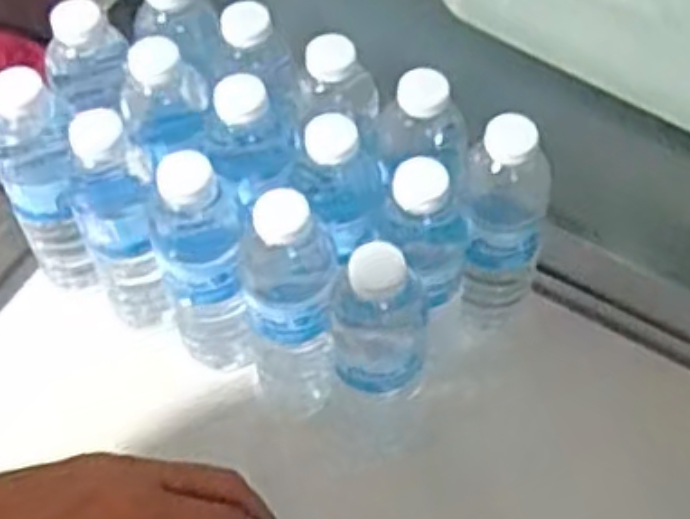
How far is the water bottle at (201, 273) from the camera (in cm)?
68.1
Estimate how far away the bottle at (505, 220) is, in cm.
70.1
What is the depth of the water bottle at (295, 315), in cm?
67.1
